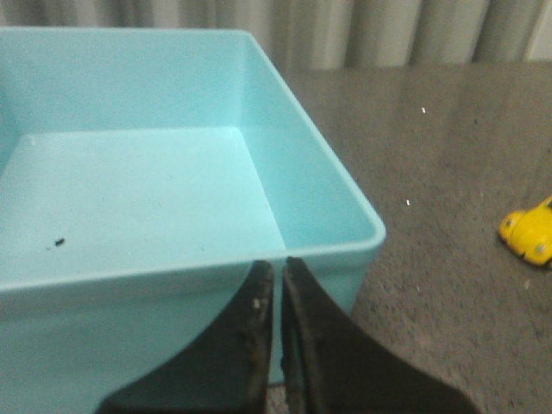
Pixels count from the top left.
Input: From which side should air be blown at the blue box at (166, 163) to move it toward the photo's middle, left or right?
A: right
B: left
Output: B
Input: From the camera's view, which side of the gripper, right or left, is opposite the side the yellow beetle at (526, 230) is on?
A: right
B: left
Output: B
